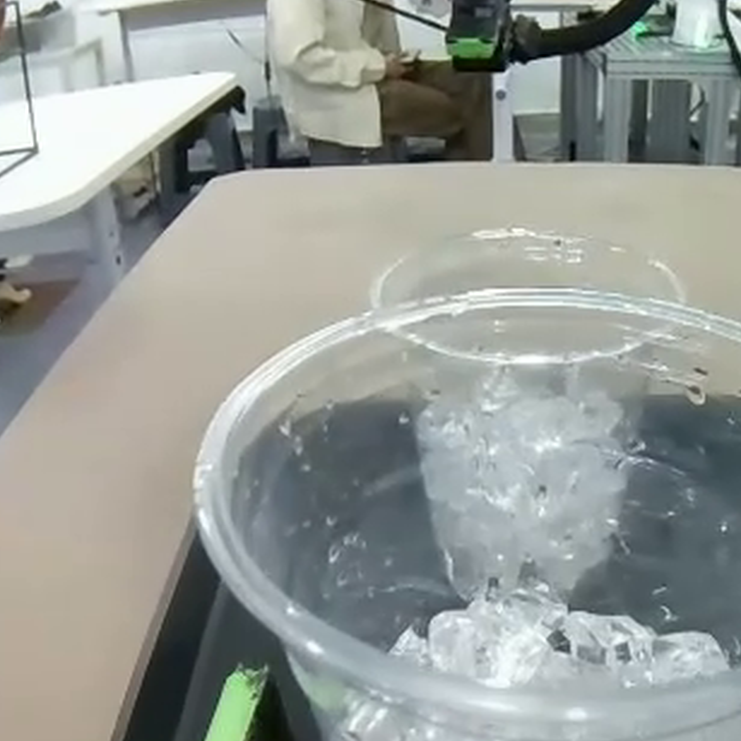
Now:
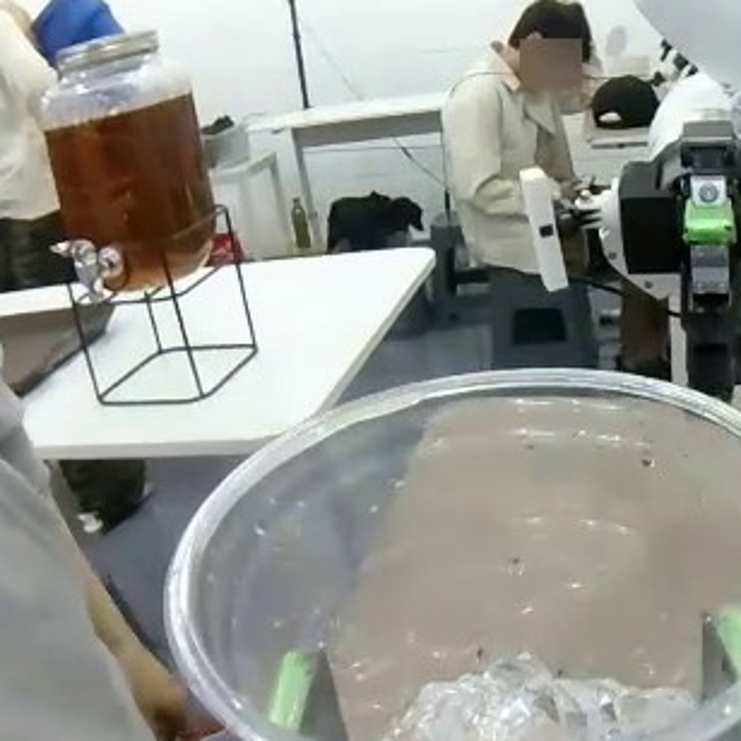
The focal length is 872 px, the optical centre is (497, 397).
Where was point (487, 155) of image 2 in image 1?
[309, 22]
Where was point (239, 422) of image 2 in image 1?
[8, 202]
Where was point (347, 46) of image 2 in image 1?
out of view
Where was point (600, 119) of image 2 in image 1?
out of view
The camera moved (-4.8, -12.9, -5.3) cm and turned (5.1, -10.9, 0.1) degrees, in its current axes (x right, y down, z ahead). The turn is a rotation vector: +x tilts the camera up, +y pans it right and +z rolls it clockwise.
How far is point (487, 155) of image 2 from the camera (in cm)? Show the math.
Match in image 1: (309, 22)
Lens distortion: too large to triangulate
Estimated depth: about 219.8 cm
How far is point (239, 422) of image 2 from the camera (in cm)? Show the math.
Match in image 1: (8, 202)
Lens distortion: too large to triangulate
Estimated depth: about 79.9 cm
